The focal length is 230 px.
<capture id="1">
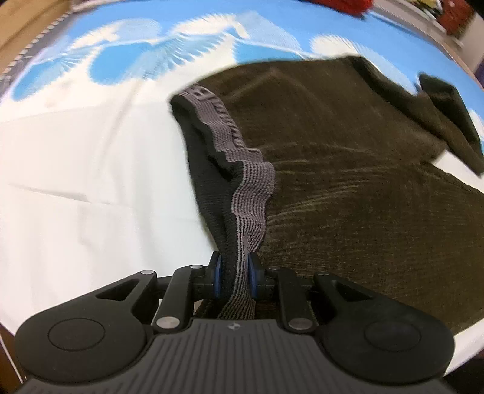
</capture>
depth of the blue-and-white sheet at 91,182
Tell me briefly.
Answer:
22.1 cm.
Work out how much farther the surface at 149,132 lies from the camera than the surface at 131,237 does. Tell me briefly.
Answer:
It's 4.8 cm farther away.
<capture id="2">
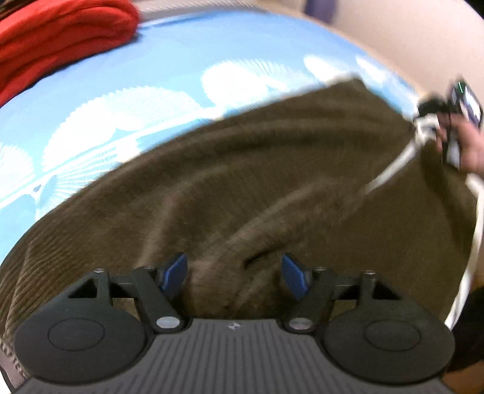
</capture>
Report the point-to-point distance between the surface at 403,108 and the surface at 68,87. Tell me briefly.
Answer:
Estimated: 87.6 cm.
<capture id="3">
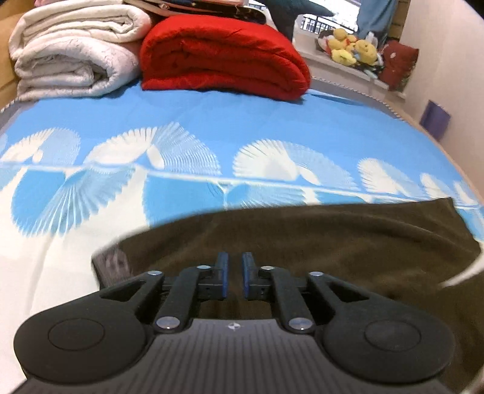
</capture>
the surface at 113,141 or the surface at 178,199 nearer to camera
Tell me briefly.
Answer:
The surface at 178,199 sits closer.
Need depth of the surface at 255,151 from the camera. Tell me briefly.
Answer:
Close to 45.7 cm.
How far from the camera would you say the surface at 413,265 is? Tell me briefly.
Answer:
Maybe 28.6 cm.
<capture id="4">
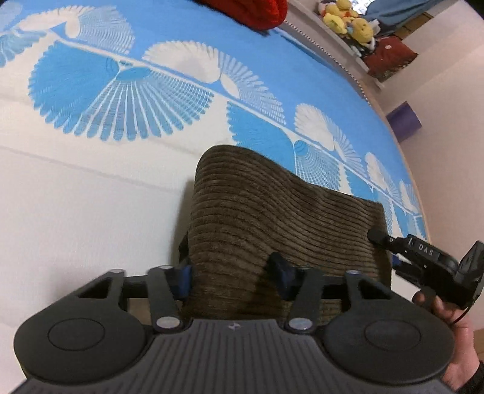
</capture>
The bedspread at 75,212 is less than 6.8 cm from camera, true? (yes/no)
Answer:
No.
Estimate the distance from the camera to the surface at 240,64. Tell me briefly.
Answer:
About 39.5 cm from the camera.
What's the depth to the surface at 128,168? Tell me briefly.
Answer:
Close to 19.6 cm.
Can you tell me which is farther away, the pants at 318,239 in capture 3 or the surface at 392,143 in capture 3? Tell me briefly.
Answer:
The surface at 392,143 in capture 3, I'd say.
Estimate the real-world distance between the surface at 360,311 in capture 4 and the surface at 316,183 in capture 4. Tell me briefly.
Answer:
The distance is about 31.9 cm.
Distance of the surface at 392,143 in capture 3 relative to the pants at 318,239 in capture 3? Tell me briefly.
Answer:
Around 65.3 cm.
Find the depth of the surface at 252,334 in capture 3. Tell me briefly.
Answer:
5.6 cm from the camera.
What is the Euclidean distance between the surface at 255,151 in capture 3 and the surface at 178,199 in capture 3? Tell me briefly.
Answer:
About 20.2 cm.
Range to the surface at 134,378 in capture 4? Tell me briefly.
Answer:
Approximately 3.5 cm.
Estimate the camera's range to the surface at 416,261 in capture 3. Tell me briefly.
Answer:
I'd estimate 29.3 cm.
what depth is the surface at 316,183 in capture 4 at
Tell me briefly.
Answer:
Approximately 35.8 cm.
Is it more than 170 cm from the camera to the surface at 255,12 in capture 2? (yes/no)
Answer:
No.
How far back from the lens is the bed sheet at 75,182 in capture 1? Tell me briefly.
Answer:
Depth: 22.0 cm.
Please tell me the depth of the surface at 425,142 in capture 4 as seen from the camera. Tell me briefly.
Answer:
It's 101.9 cm away.
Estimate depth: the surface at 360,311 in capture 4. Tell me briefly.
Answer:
Somewhere near 6.0 cm.
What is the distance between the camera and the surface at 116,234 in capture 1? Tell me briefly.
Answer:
It's 20.2 cm away.
